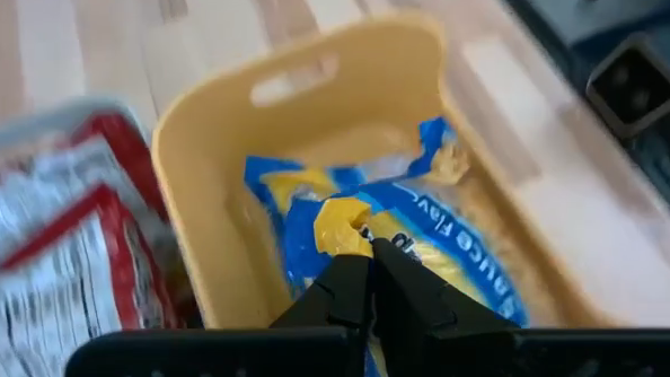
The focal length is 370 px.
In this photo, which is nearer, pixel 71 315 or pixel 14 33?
pixel 71 315

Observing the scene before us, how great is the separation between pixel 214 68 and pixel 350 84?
115 millimetres

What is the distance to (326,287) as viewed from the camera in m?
0.073

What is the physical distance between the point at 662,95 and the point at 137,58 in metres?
0.332

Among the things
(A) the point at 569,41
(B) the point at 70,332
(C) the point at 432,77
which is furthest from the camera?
(A) the point at 569,41

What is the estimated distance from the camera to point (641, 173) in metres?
0.219

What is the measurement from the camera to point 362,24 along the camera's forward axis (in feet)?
0.554

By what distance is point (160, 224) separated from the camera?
0.627 feet

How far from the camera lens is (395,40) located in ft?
0.580

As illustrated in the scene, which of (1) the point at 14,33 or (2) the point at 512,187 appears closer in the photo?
(2) the point at 512,187

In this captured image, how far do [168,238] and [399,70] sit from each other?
5.87 inches

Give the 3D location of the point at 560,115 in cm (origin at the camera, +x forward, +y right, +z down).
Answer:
(23.4, 14.5, -4.7)

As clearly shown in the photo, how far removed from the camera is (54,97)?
0.252 m

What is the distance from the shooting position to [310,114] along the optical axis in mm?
203

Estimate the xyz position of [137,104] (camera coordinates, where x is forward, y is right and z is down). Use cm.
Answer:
(25.0, -13.6, -5.8)

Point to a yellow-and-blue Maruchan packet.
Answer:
(422, 239)

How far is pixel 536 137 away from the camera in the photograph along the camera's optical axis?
9.05 inches

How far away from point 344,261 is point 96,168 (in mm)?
149
